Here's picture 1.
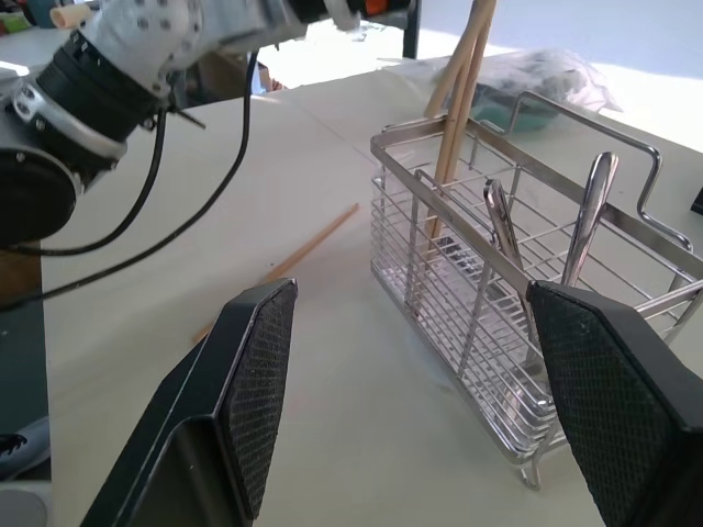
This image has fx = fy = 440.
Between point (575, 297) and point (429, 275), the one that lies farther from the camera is point (429, 275).
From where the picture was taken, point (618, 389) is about 7 centimeters away.
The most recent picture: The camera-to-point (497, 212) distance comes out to 21 centimeters.
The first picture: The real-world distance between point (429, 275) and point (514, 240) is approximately 11 centimeters.
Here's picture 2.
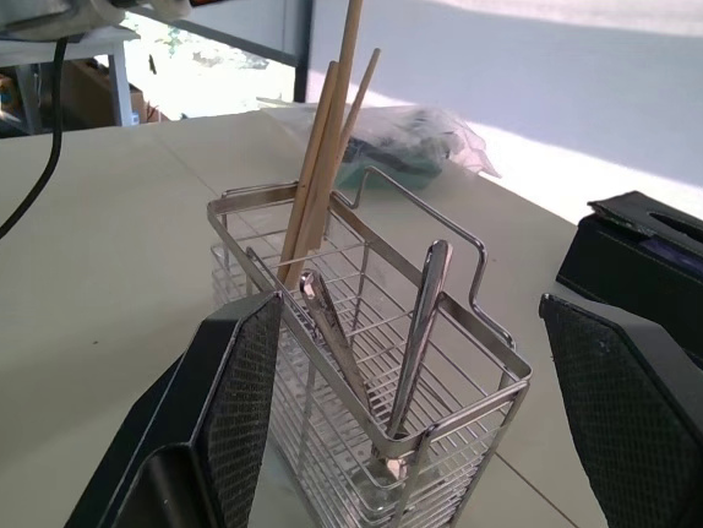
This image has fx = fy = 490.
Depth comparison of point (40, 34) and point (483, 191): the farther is point (483, 191).
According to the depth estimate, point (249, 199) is 30 centimeters from the camera.
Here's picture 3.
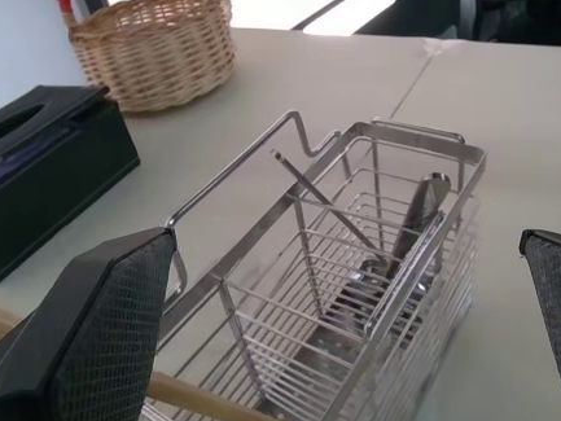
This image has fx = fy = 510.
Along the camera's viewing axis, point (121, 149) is 54 centimeters out.
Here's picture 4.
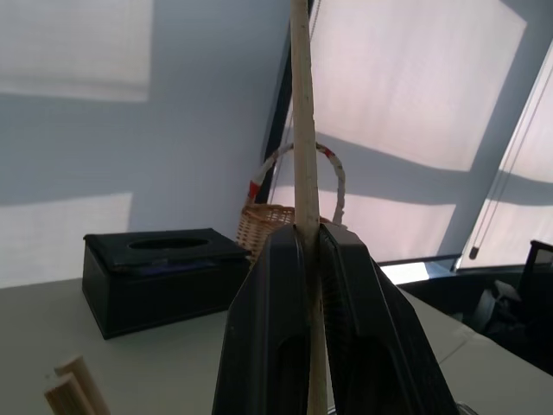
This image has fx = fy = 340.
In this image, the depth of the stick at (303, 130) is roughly 10 centimeters.
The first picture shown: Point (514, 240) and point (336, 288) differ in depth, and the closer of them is point (514, 240).
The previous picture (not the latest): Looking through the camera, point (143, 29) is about 58 centimeters away.
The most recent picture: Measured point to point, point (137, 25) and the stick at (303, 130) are 66 centimeters apart.
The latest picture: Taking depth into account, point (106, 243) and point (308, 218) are 42 centimeters apart.
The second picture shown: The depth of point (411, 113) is 76 centimeters.
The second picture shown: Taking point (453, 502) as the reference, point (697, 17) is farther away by 38 centimeters.
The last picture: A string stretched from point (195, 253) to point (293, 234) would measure 40 centimeters.
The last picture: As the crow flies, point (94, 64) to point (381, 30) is 81 centimeters.
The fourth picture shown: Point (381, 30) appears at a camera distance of 101 centimeters.
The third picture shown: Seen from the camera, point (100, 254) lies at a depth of 8 centimeters.
